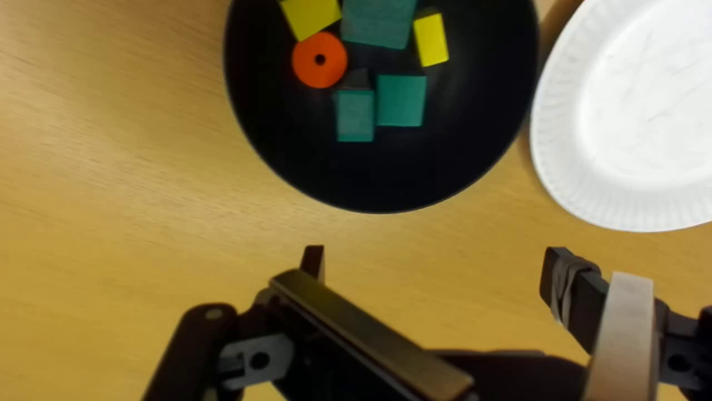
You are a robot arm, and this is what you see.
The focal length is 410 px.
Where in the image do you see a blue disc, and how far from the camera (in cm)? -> not visible
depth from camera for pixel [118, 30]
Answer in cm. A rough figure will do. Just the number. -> 27
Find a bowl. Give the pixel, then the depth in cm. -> [389, 178], 29 centimeters
